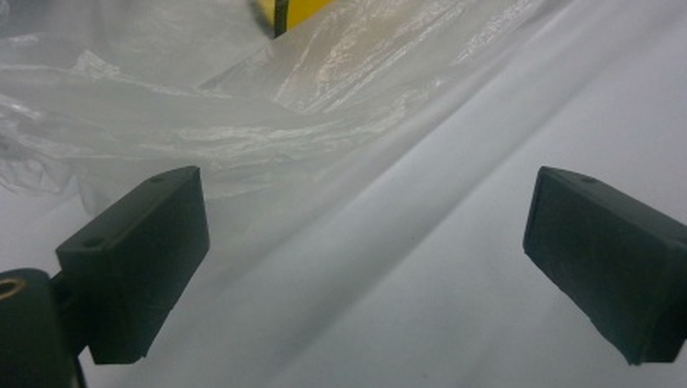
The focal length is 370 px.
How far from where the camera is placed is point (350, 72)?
0.664 ft

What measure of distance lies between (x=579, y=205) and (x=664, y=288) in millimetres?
22

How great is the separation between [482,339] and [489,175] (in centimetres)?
6.7

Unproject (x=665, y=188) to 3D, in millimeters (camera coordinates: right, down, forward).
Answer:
(119, -2, 136)

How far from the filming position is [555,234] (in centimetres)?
8.6

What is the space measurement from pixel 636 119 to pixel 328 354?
0.535ft

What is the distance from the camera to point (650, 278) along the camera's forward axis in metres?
0.064

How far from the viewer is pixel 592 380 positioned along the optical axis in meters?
0.102

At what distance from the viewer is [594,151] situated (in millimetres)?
151

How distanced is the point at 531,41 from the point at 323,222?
161 mm

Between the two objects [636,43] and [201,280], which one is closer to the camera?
[201,280]

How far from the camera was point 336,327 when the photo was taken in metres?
0.119

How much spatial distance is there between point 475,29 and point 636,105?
9.3cm

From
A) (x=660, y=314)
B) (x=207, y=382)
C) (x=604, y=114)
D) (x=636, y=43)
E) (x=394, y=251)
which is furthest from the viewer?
(x=636, y=43)

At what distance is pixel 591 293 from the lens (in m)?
0.077

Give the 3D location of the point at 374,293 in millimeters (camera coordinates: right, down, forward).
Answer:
(10, 34, 125)

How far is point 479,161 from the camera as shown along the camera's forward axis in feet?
0.506

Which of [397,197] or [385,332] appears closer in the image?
[385,332]

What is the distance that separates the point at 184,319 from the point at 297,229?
51mm

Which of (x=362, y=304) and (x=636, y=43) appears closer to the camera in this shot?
(x=362, y=304)

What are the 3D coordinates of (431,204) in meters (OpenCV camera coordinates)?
(0.035, 0.004, 0.145)

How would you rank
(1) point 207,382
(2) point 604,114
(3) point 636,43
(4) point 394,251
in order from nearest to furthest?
(1) point 207,382 → (4) point 394,251 → (2) point 604,114 → (3) point 636,43

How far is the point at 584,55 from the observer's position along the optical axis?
19.4 centimetres
